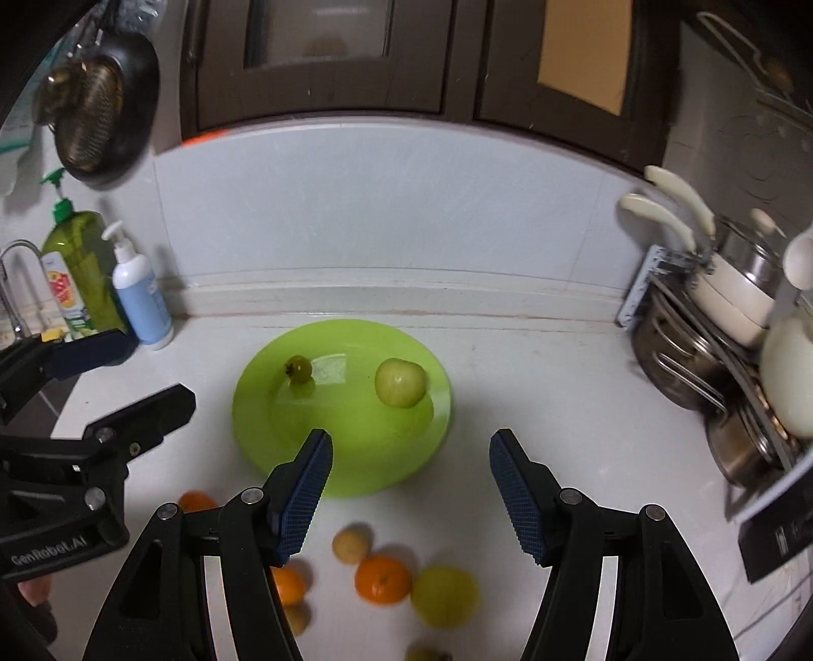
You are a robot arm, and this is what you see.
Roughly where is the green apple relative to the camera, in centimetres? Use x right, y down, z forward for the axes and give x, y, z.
(-0.9, 3.0, 28.8)
